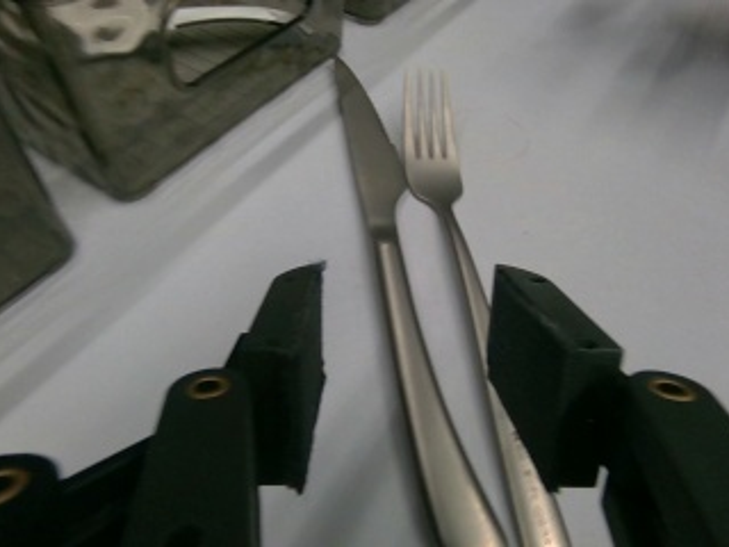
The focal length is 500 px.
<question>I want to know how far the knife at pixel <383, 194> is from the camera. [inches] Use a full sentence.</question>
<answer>The knife at pixel <383, 194> appears at a camera distance of 7.9 inches.</answer>
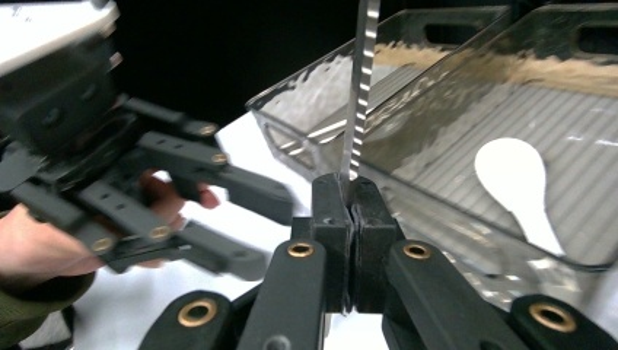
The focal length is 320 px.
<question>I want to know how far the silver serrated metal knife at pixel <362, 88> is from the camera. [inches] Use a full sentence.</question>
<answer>The silver serrated metal knife at pixel <362, 88> appears at a camera distance of 3.0 inches.</answer>
